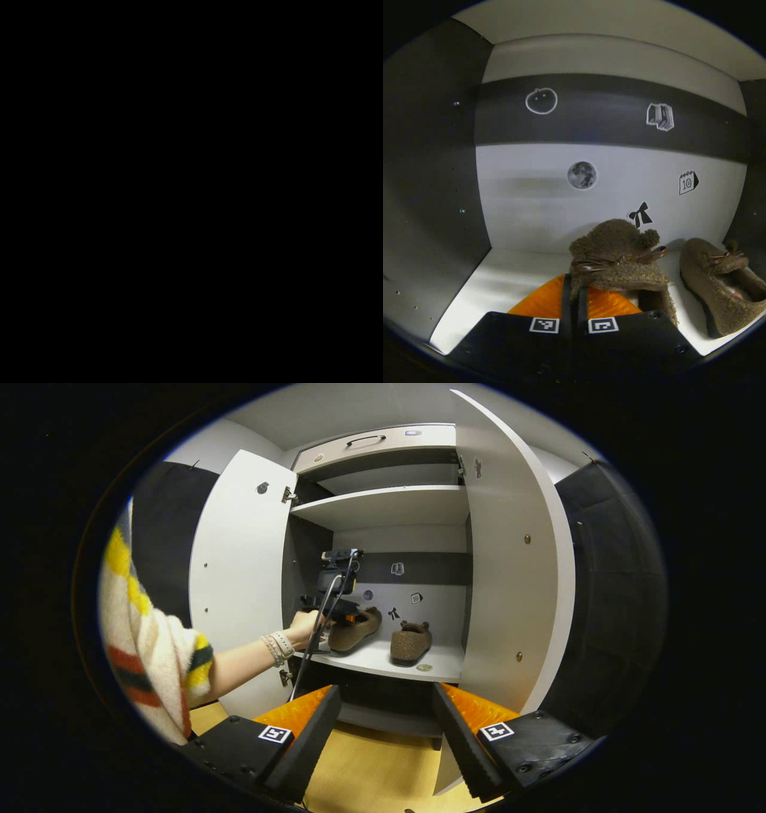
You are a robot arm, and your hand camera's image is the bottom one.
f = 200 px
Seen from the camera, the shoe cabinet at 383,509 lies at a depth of 19.1in.
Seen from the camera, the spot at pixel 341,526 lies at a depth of 25.1in.
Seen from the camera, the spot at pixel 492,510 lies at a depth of 7.2in.
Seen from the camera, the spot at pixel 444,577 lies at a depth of 24.2in.
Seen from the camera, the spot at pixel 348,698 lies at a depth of 19.6in.
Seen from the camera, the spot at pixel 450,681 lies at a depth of 13.5in.
